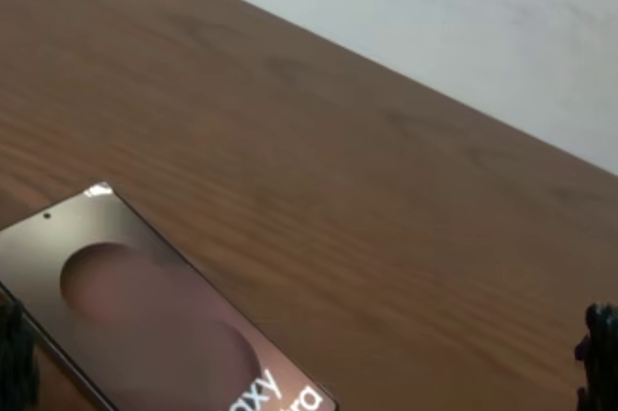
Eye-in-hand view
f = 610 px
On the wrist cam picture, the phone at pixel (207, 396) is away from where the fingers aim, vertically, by 139 mm down.
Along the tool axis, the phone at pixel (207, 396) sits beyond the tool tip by 104 mm.
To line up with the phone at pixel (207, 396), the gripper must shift left.
